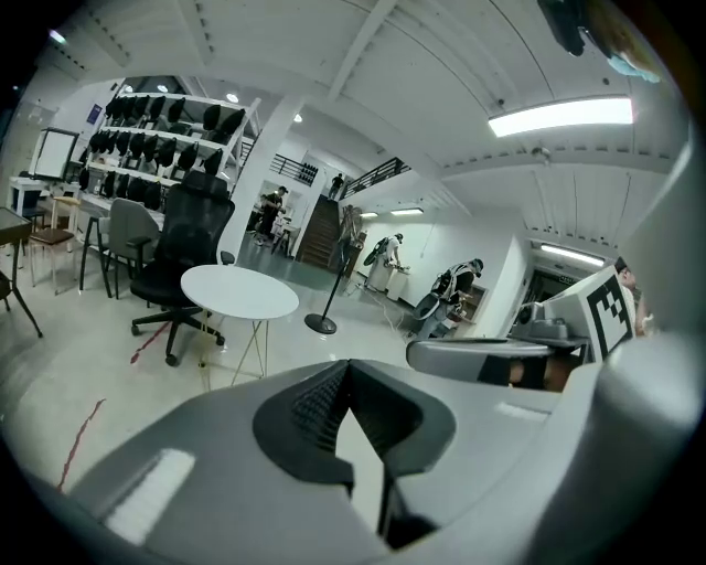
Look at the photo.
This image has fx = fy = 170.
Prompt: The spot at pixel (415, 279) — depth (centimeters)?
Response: 385.3 cm.

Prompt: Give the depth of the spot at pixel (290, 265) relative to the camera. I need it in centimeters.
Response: 306.2 cm.

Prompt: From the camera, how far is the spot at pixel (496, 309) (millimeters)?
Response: 2486 mm.

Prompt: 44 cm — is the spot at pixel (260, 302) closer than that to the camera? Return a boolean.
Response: False

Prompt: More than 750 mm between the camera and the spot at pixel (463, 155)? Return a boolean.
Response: True

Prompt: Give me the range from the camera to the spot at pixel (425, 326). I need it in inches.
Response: 96.6 in.

